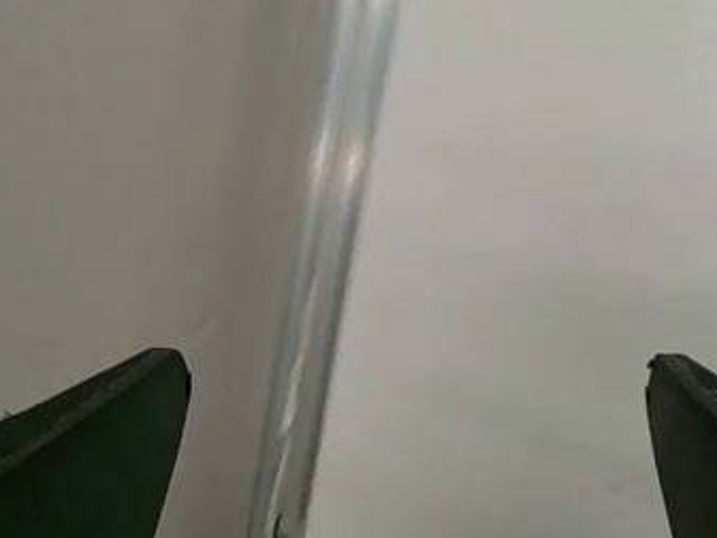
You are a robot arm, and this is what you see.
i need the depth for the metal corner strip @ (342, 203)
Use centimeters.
43.4
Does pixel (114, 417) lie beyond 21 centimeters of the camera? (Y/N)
N
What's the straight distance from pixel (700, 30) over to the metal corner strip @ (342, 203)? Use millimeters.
191
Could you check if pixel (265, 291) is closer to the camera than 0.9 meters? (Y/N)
Y
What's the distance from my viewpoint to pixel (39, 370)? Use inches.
14.9
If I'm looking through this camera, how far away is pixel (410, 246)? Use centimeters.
41.4
